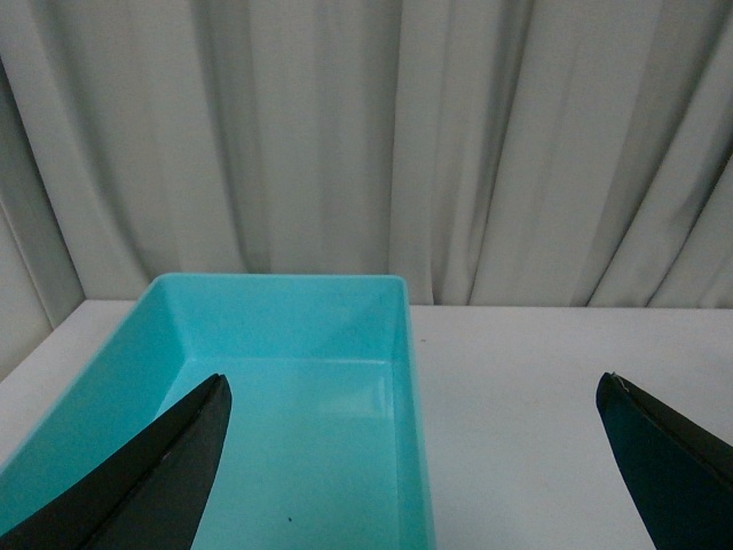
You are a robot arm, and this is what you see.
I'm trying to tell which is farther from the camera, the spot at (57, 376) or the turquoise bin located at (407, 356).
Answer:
spot at (57, 376)
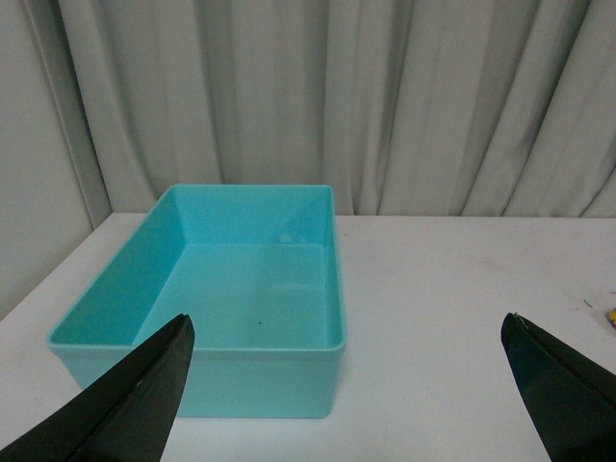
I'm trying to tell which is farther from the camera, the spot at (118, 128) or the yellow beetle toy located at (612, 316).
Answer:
spot at (118, 128)
